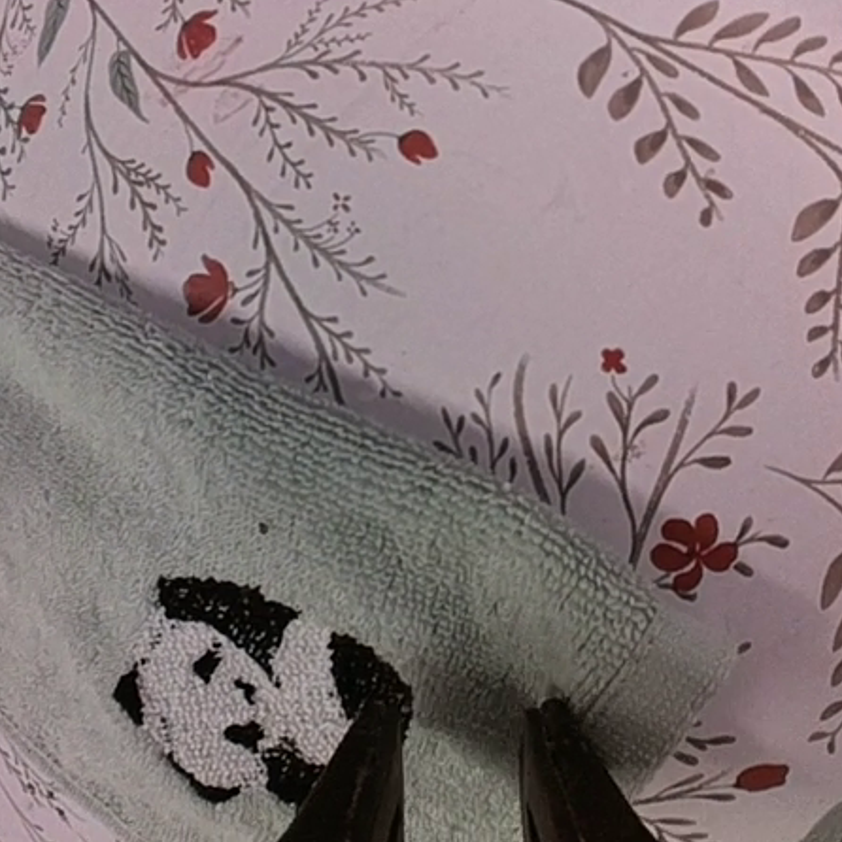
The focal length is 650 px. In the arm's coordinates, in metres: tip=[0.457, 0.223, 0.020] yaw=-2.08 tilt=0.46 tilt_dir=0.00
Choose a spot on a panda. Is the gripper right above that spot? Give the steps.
Panda: pixel (246, 690)
Going straight down, the gripper lands at: (469, 710)
Gap right in the image ≈ -0.043 m
Gap up in the image ≈ -0.001 m
Image right, in the arm's axes = (cos(yaw), sin(yaw)) = (cos(-2.08), sin(-2.08)) = (-0.487, -0.873)
Image up, in the arm's axes = (-sin(yaw), cos(yaw)) = (0.873, -0.487)
Move = gap right * image right + gap up * image up = -0.043 * (-0.487, -0.873) + (-0.001) * (0.873, -0.487) = (0.020, 0.038) m
New position = tip + move = (0.457, 0.223) + (0.020, 0.038) = (0.477, 0.261) m
Length of the move = sqrt(0.020^2 + 0.038^2) = 0.043 m
Lined up (within 0.02 m)? 0.043 >= 0.02, so no
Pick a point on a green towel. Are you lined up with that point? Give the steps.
Green towel: pixel (170, 563)
Going straight down, the gripper lands at: (469, 710)
Gap right in the image ≈ -0.057 m
Gap up in the image ≈ 0.022 m
Image right, in the arm's axes = (cos(yaw), sin(yaw)) = (cos(-2.08), sin(-2.08)) = (-0.487, -0.873)
Image up, in the arm's axes = (-sin(yaw), cos(yaw)) = (0.873, -0.487)
Move = gap right * image right + gap up * image up = -0.057 * (-0.487, -0.873) + 0.022 * (0.873, -0.487) = (0.047, 0.039) m
New position = tip + move = (0.457, 0.223) + (0.047, 0.039) = (0.504, 0.262) m
Length of the move = sqrt(0.047^2 + 0.039^2) = 0.061 m
Lined up (within 0.02 m)? 0.061 >= 0.02, so no
